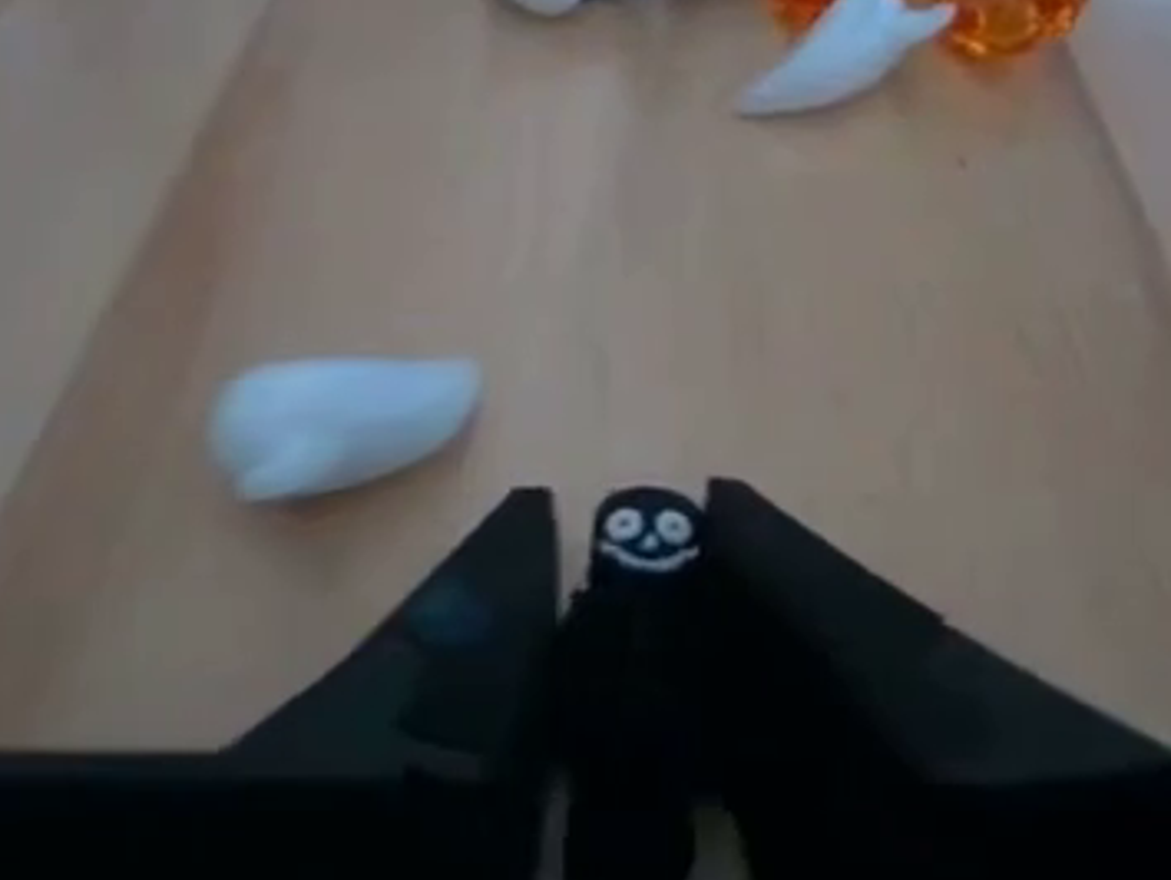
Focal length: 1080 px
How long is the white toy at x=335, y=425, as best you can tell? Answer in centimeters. approximately 2.8 centimeters
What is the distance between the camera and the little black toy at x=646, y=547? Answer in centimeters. approximately 9.4 centimeters
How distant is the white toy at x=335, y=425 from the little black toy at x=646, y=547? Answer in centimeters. approximately 3.8 centimeters
